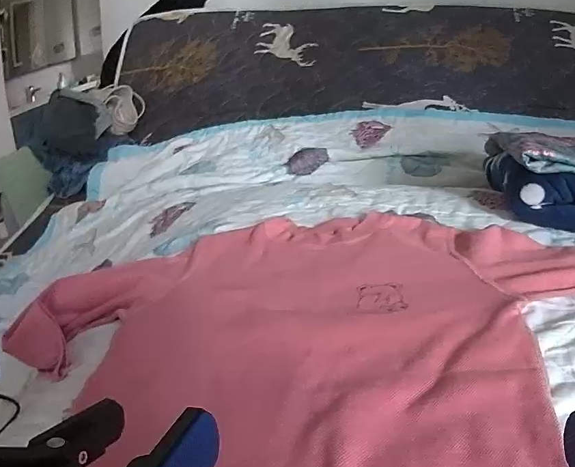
The scene depth at the spot at (x=574, y=167) is 42.1 centimeters.
Of the spot at (x=274, y=246) and the spot at (x=455, y=61), the lower depth value goes to the spot at (x=274, y=246).
Along the camera's viewing axis, the spot at (x=235, y=418) is 26.7 centimeters out.
